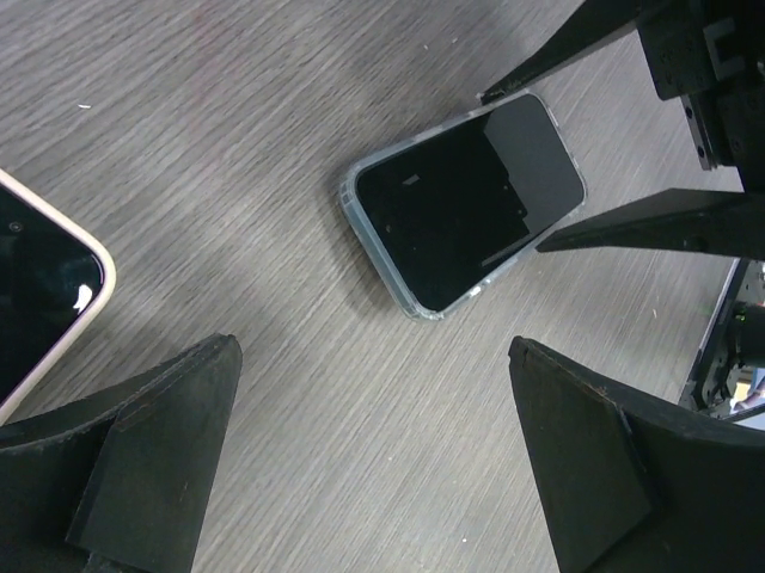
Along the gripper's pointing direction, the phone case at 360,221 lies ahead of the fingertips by 57 mm.
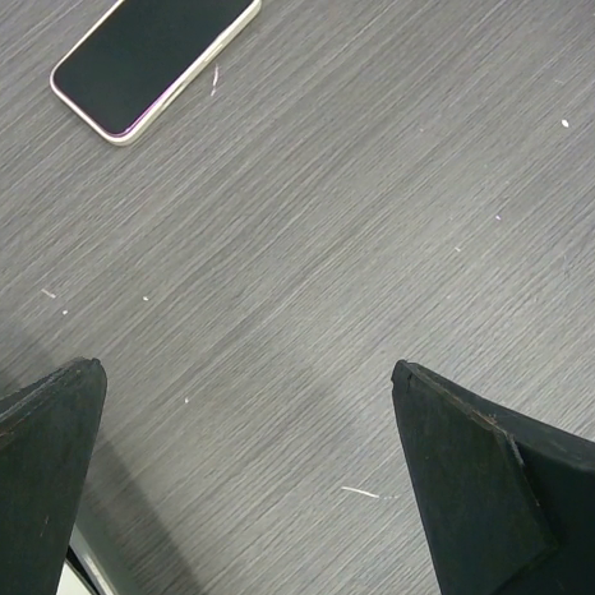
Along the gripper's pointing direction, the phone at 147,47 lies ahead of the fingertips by 276 mm.
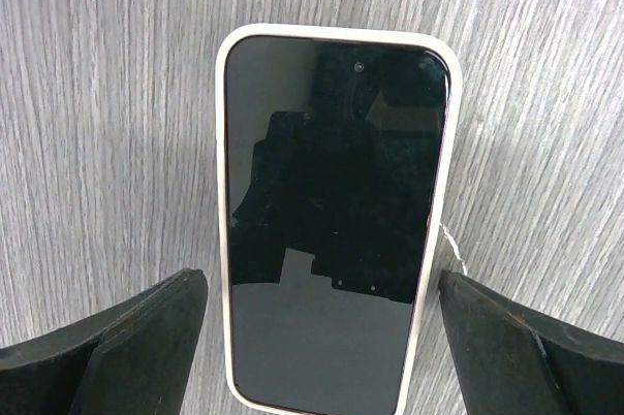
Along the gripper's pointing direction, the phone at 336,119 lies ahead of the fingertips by 25 mm.
